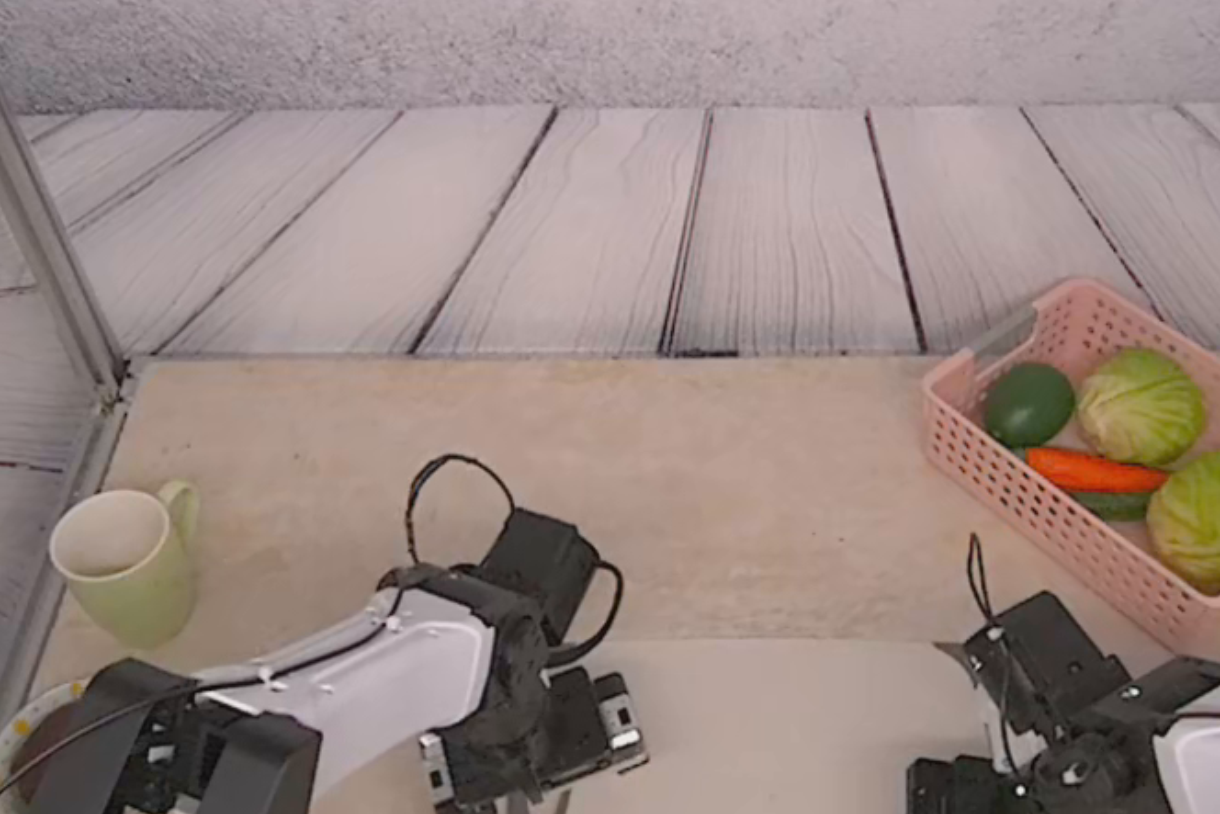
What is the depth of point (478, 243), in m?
1.178
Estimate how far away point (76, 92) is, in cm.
106.5
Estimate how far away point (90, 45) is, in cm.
103.9
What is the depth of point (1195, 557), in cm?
103.3
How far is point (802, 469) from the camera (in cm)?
115.9
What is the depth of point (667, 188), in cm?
113.6
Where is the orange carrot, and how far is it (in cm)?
(1081, 473), 112.2 cm
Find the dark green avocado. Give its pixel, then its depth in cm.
(1027, 405), 115.0 cm
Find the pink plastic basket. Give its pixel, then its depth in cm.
(1081, 322), 120.1 cm
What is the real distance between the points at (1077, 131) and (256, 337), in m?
0.736
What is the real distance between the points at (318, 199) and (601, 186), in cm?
23.5
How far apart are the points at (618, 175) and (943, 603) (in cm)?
43.0
